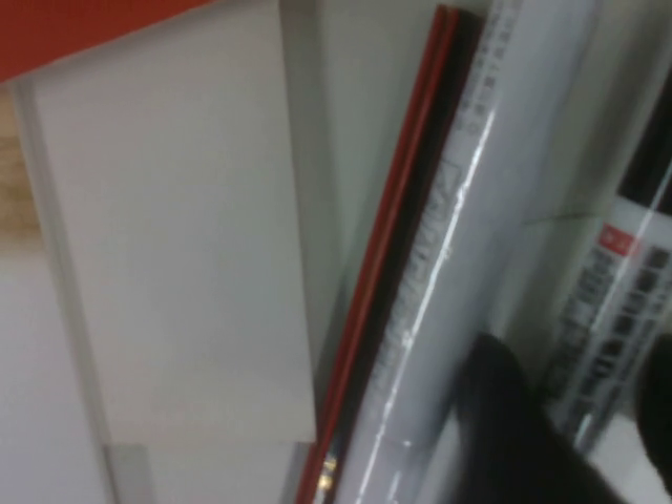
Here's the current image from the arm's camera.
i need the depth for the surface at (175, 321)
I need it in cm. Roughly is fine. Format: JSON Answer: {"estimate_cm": 13}
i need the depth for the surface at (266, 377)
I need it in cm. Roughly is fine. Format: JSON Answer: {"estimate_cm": 13}
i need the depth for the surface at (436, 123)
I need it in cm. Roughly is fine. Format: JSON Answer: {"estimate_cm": 11}
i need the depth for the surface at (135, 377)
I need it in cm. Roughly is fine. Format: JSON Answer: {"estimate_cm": 13}
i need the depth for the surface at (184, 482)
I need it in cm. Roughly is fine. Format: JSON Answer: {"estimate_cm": 14}
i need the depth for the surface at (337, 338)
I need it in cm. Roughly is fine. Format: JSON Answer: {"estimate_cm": 13}
